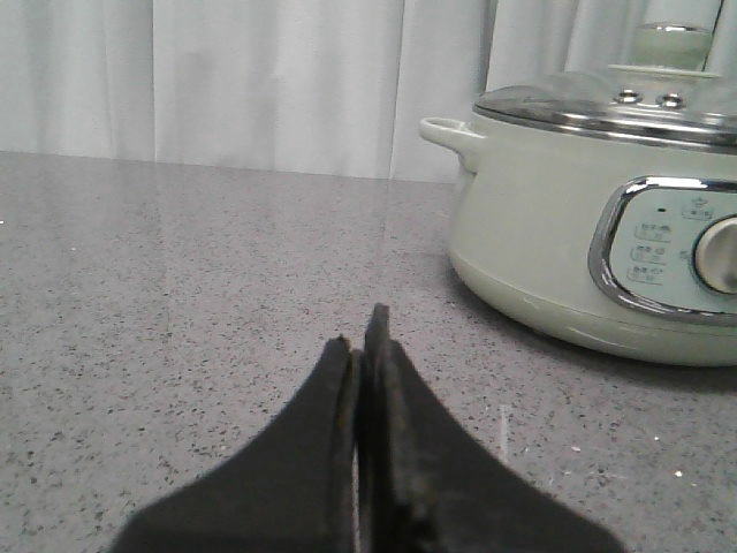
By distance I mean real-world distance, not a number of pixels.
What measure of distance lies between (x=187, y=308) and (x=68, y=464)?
0.14 metres

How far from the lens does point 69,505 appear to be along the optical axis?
0.671ft

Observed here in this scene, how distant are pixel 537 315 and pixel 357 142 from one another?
483 mm

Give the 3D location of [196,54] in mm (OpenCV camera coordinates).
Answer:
(-214, -243, 703)

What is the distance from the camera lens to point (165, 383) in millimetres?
281

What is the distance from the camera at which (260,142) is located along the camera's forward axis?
753 millimetres

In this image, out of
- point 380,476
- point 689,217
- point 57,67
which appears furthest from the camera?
point 57,67

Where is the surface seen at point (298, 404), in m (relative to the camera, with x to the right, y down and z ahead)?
(-0.011, 0.025, 0.090)

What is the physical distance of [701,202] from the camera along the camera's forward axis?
27.6cm

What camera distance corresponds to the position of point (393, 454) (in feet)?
0.25

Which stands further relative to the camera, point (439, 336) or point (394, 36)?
point (394, 36)

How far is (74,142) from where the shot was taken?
73.9 centimetres

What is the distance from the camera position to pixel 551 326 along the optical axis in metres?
0.33

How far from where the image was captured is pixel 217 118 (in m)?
0.73

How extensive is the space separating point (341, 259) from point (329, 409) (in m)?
0.38

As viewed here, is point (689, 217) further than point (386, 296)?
No

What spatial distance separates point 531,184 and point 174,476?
0.23m

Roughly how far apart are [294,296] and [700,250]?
24.4cm

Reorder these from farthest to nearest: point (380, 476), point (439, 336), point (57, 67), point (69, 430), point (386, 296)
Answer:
1. point (57, 67)
2. point (386, 296)
3. point (439, 336)
4. point (69, 430)
5. point (380, 476)

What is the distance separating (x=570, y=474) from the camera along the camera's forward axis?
0.24m

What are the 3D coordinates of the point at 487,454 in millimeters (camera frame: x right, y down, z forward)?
(16, 27, 76)

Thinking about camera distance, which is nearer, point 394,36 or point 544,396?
point 544,396

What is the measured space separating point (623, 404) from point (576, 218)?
0.10m
